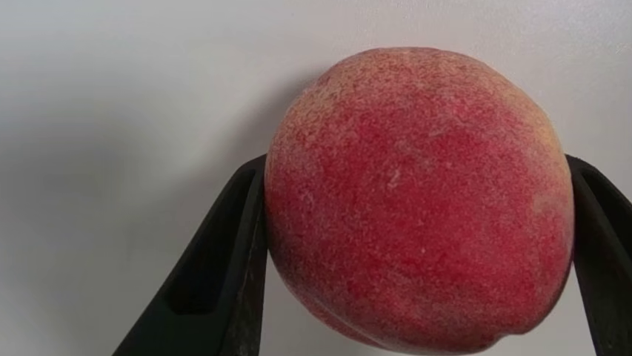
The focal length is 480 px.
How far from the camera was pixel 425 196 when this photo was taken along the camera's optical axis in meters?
0.086

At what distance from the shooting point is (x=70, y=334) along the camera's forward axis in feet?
0.586

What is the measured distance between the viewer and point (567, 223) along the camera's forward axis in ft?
0.304

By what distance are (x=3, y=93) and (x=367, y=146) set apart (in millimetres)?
119

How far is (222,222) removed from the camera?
10.4 centimetres

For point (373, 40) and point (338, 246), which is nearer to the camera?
point (338, 246)

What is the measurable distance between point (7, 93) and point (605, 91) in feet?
0.606

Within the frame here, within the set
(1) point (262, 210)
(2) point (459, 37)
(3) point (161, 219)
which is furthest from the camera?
(3) point (161, 219)

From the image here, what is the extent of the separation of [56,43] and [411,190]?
4.59 inches

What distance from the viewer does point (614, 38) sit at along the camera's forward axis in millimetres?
141

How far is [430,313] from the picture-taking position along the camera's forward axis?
0.087 metres

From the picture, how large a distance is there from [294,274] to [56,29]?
102 mm

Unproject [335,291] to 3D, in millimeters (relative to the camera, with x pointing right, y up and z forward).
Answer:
(4, -22, 94)

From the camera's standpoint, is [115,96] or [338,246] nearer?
[338,246]

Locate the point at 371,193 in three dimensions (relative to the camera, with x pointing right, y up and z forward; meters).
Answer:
(0.011, -0.003, 0.089)

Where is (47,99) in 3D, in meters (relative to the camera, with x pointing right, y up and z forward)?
(-0.079, 0.023, 0.152)

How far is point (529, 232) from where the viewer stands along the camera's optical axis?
8.6cm

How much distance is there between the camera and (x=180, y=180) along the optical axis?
0.160 m

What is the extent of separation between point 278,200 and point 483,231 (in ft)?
0.140

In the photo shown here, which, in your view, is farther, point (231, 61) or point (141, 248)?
point (141, 248)

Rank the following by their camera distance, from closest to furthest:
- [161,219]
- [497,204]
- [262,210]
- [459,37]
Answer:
1. [497,204]
2. [262,210]
3. [459,37]
4. [161,219]

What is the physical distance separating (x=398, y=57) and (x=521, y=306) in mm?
57

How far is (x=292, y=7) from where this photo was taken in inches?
5.58
